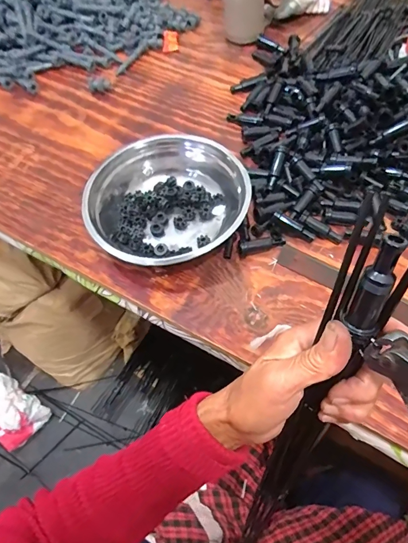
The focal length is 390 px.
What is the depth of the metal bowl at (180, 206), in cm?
55.1
